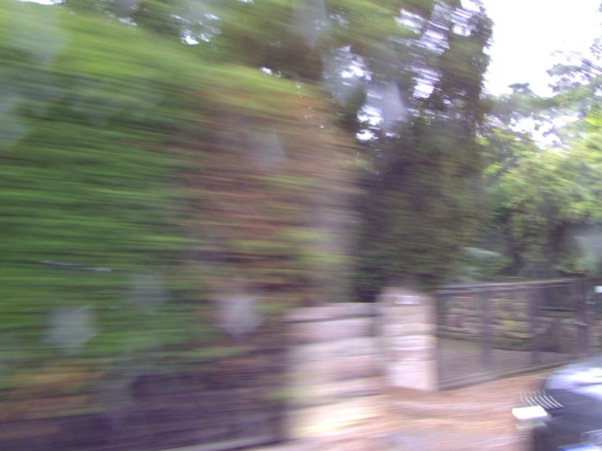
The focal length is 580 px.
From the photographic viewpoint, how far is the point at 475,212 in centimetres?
830

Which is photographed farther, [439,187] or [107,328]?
[439,187]

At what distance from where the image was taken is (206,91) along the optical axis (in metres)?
3.22

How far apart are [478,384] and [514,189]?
4.99 m

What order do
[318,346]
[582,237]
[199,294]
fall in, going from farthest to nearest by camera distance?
[582,237] → [318,346] → [199,294]

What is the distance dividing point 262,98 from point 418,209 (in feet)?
15.3

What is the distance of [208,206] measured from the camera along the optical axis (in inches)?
128

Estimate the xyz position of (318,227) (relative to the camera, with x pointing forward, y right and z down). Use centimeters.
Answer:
(367, 11, 2)

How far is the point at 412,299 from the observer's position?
26.8 feet

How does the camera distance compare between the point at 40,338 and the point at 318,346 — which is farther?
the point at 318,346

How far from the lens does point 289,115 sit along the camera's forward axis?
364cm

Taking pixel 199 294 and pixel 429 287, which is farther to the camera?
pixel 429 287

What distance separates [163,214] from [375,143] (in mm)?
5292

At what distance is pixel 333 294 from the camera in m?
4.01

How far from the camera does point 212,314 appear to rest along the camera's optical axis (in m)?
3.21

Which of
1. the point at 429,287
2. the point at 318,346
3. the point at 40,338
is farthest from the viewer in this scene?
the point at 429,287

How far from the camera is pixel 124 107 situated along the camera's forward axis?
9.54 ft

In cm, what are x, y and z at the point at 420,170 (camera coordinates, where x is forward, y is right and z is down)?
(741, 151, -66)

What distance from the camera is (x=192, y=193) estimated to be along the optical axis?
3.23 metres

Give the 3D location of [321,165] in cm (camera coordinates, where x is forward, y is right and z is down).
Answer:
(390, 14, -38)

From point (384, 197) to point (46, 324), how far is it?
5.44 metres

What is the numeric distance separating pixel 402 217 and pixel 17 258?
18.5ft

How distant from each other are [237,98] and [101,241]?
1.13 meters
